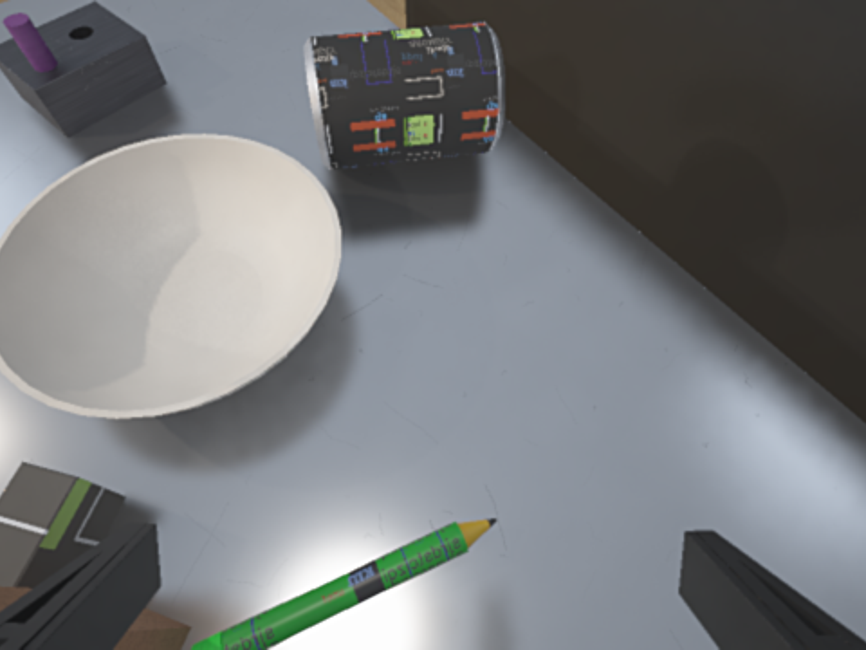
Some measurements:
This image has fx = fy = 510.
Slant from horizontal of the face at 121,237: 41°
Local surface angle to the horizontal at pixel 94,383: 48°
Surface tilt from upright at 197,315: 90°
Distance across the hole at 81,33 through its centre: 16 millimeters
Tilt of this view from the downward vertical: 30°
